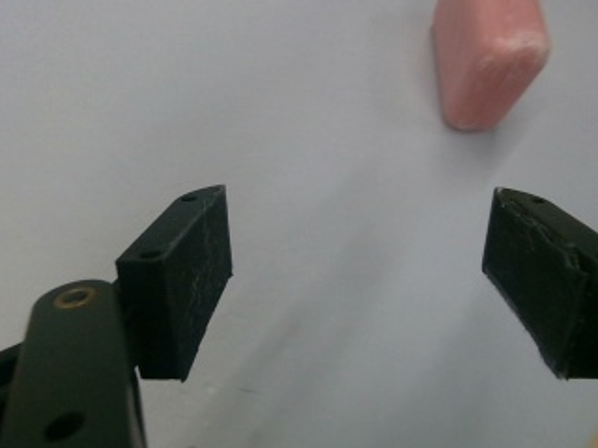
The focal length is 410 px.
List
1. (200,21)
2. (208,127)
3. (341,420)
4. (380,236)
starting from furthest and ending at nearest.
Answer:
(200,21) → (208,127) → (380,236) → (341,420)

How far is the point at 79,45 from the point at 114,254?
0.12 meters

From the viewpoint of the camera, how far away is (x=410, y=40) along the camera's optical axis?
214 mm

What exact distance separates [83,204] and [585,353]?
0.624 ft

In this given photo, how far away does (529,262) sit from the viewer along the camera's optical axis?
3.37 inches

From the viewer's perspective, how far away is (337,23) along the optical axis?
0.22m

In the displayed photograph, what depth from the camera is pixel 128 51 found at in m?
0.21

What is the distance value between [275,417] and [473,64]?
0.517 feet

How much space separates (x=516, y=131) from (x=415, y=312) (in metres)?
0.11

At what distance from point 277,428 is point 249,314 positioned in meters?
0.04

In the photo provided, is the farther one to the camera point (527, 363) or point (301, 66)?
point (301, 66)

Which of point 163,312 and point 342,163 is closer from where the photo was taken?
point 163,312

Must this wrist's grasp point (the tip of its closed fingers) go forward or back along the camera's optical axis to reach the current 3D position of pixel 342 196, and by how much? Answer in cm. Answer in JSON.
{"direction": "forward", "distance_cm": 7.6}

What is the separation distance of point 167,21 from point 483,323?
0.710ft

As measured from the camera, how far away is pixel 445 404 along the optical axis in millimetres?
151

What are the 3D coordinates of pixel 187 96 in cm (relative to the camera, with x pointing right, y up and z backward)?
(-5.4, 6.3, -20.4)

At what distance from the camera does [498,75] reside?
6.10 inches

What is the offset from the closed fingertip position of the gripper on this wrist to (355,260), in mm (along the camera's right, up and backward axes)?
(11, -20, -65)

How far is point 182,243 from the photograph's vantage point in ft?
0.27

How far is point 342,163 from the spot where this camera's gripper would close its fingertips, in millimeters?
85

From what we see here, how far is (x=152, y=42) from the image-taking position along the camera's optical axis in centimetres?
21.6

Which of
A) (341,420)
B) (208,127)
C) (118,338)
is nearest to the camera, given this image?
(118,338)

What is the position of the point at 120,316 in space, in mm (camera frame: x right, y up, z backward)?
(-30, -16, -72)

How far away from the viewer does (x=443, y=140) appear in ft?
0.63

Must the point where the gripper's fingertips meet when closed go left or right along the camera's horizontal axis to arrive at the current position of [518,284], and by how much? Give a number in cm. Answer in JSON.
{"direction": "right", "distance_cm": 3.7}

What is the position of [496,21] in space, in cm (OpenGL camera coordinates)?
(7.7, 7.9, -15.1)

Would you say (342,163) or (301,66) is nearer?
(342,163)
